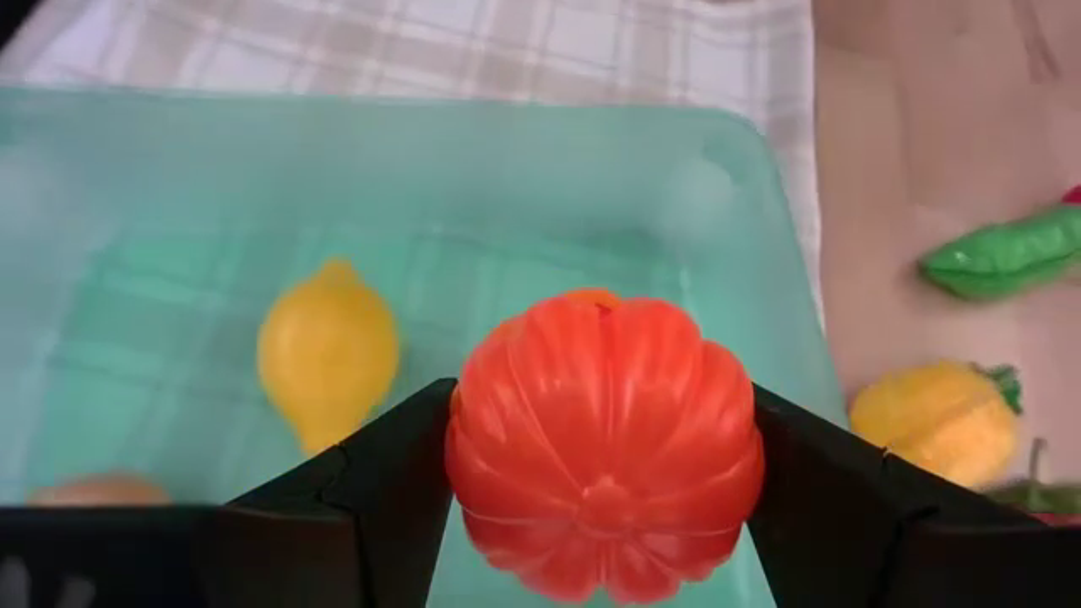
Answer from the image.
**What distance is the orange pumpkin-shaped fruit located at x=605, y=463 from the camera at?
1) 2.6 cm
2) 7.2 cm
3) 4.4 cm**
2

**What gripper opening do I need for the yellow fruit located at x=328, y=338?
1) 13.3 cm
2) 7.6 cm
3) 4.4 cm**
3

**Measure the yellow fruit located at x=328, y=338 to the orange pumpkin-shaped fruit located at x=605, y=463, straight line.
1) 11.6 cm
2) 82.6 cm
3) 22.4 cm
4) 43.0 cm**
1

